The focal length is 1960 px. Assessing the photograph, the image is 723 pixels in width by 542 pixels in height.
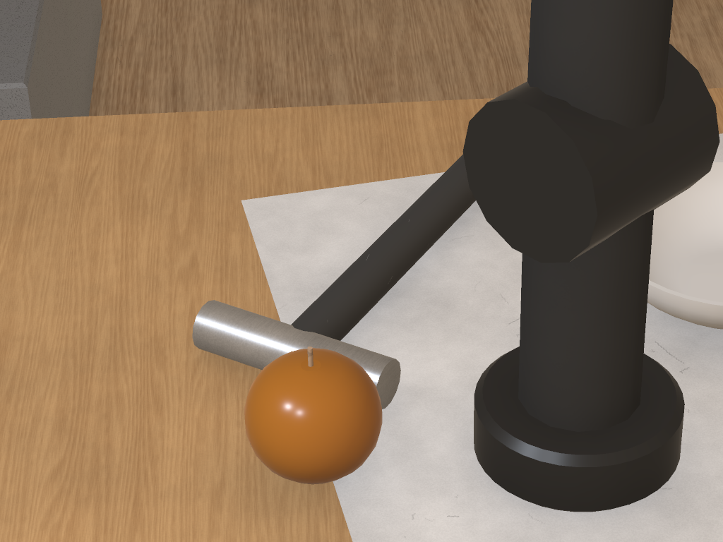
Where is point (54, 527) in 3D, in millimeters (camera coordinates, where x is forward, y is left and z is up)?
(928, 145, -121)

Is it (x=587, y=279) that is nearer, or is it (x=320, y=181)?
(x=587, y=279)

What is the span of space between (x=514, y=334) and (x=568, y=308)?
0.532 feet

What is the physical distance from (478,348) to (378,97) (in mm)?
1561

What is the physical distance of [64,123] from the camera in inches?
48.95

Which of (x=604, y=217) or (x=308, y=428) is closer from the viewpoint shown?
(x=604, y=217)

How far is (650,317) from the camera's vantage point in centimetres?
105.5

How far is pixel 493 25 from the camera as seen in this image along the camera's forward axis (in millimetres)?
2734

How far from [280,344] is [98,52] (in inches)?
69.12

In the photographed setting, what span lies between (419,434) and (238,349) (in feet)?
0.35

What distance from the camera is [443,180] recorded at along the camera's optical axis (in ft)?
3.70

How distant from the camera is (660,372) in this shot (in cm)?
95.8

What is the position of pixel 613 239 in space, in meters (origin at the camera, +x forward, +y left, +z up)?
(0.862, -0.111, 0.014)

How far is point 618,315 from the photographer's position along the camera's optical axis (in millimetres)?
888

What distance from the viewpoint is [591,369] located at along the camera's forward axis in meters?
0.90

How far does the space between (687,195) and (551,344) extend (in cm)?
24.8

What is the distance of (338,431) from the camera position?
91.3cm

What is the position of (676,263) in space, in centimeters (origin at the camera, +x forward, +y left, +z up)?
(109.0, -17.5, 0.4)

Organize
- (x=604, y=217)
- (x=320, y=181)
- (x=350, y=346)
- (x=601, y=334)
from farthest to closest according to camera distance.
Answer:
(x=320, y=181), (x=350, y=346), (x=601, y=334), (x=604, y=217)

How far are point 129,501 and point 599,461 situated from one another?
22.5 cm

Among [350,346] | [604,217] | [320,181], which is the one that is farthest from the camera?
[320,181]

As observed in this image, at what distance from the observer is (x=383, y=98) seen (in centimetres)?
257.1
